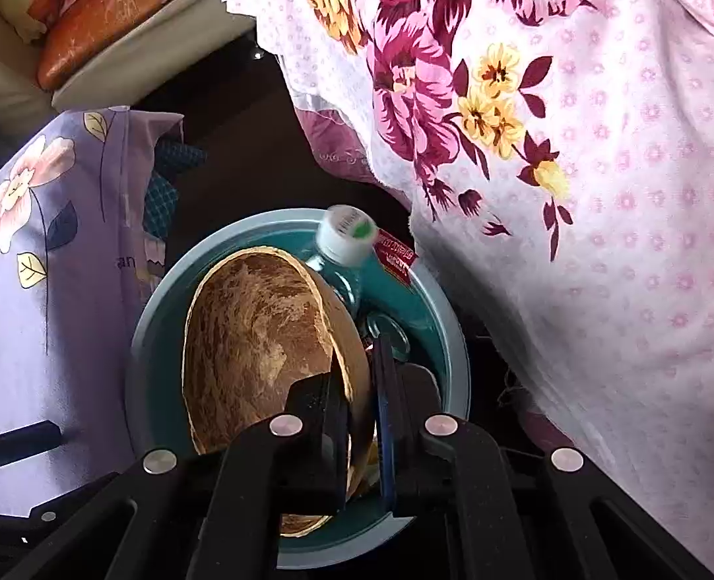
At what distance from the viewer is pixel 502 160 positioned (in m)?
0.166

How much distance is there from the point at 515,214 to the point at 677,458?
0.148 meters

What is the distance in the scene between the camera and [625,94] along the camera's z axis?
111 millimetres

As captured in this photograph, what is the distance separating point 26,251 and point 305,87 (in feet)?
1.039

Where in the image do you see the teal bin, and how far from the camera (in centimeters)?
(452, 348), 21.8 centimeters

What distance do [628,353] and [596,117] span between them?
0.096 meters

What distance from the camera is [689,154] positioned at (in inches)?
3.76

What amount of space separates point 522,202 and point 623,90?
0.074 meters

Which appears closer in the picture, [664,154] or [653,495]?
[664,154]

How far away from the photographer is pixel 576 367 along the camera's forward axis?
0.192m

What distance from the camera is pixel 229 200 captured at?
94.4cm

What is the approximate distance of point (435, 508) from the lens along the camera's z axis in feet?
0.220

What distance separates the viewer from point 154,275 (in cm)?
37.9

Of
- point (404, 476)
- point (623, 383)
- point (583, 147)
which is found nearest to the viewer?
point (404, 476)

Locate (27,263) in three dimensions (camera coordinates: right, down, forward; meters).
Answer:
(-0.271, -0.013, 0.253)

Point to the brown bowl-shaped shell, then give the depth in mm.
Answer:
(268, 355), 160 mm

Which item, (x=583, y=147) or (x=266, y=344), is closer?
(x=583, y=147)

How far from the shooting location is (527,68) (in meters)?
0.136

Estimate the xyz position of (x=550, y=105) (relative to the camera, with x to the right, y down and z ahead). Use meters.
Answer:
(0.076, -0.070, 0.134)
